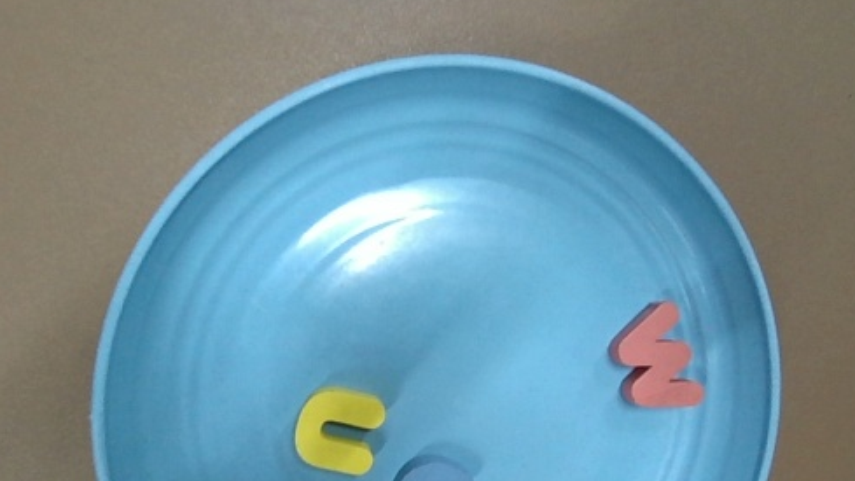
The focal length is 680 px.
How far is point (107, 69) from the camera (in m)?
0.185
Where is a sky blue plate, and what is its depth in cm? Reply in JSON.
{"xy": [130, 333], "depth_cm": 17.3}
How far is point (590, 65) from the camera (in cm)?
21.5
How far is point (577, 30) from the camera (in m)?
0.213
